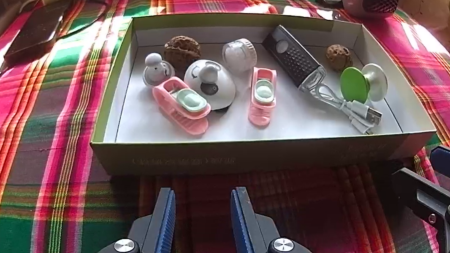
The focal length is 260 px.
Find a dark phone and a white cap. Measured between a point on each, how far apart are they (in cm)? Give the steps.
Dark phone: at (35, 34), depth: about 26.8 cm
White cap: at (238, 55), depth: about 20.3 cm
Offset in the image plane: about 24.9 cm
Depth offset = 26.8 - 20.3 = 6.5 cm
Total distance = sqrt(offset in the image plane^2 + depth offset^2) = sqrt(24.9^2 + 6.5^2) = 25.7 cm
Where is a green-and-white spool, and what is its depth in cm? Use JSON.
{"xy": [362, 85], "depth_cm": 17.6}
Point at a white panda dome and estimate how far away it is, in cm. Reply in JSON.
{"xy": [209, 83], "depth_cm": 18.5}
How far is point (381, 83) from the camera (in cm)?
18.1
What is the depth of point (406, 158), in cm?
16.3
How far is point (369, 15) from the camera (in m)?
0.303
